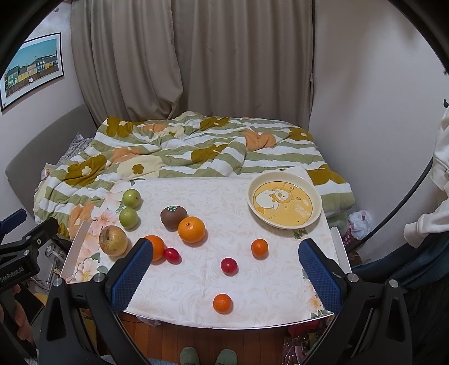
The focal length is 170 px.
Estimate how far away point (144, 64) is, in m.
1.01
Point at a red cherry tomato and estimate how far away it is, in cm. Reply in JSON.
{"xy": [172, 255], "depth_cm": 32.2}
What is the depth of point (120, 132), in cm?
100.9
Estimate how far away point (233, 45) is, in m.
1.01
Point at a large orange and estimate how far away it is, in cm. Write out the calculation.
Pixel: (191, 229)
Opposite edges: (184, 218), (199, 241)
Size in pixels = sqrt((199 - 184)^2 + (241 - 218)^2) = 27 px
Physical size ≈ 5.9 cm
Distance = focal length * physical size / size in pixels = 170 * 5.9 / 27 = 37.1 cm
